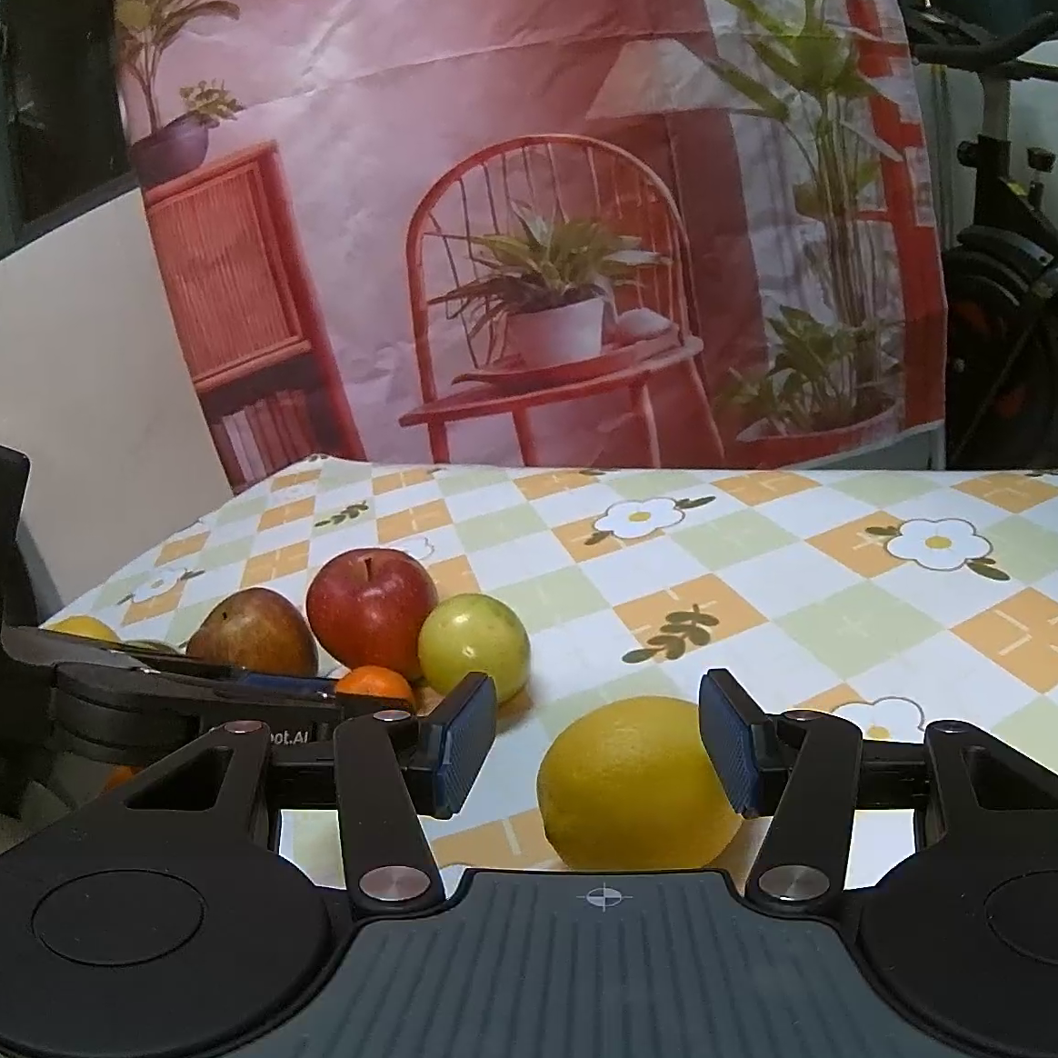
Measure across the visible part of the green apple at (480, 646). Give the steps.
Real size ≈ 4.6 cm
Endpoints: (419, 636), (529, 655)
Size in pixels = √((529 − 419)² + (655 − 636)²) = 112 px
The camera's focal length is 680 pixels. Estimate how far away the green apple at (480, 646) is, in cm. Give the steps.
Distance from the camera = focal length × real size / size in pixels = 680 × 4.6 / 112 = 27.9 cm
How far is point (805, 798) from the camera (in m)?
0.073
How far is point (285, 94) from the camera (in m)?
0.702
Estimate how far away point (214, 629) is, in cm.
27.1
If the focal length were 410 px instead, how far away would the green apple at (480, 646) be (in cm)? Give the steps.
Distance from the camera = focal length × real size / size in pixels = 410 × 4.6 / 112 = 16.8 cm
